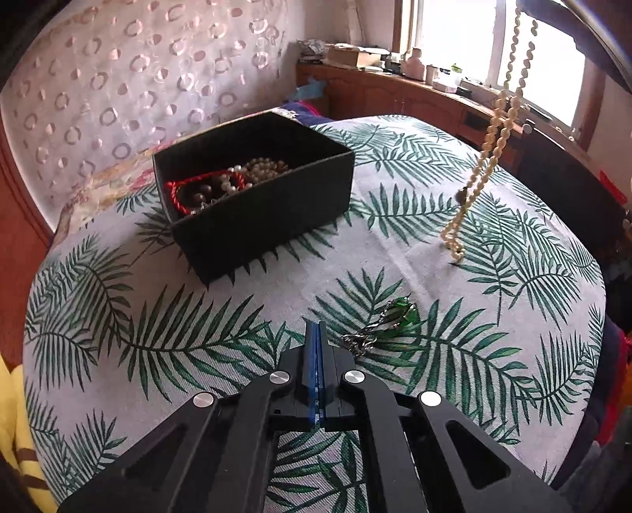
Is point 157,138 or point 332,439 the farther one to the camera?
point 157,138

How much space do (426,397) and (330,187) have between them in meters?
0.142

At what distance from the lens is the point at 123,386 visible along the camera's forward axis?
4.19 inches

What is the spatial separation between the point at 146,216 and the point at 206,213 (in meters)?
0.146

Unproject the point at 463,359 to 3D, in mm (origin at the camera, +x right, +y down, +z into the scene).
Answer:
(92, 57, 124)

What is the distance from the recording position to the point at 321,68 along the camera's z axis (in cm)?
143.2

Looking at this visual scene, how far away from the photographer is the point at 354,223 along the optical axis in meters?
0.190

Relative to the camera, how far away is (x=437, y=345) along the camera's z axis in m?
0.130

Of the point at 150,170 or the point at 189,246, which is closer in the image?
the point at 189,246

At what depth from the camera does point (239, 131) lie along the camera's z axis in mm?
205

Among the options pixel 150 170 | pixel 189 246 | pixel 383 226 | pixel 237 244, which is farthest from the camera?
pixel 150 170

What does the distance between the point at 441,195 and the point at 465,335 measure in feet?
0.497

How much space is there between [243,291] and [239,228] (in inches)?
1.62

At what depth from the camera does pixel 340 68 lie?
1.309 metres

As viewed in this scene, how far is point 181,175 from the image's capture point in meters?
0.198

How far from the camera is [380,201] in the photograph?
210 millimetres

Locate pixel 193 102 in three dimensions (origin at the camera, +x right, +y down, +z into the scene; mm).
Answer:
(-954, -1299, 1387)

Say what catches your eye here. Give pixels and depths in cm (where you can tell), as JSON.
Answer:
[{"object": "green-stone bracelet", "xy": [384, 326]}, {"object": "red cord bracelet", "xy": [185, 190]}, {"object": "palm-leaf bedspread", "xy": [158, 316], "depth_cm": 13.9}, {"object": "black jewelry box", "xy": [252, 197], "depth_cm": 13.0}]
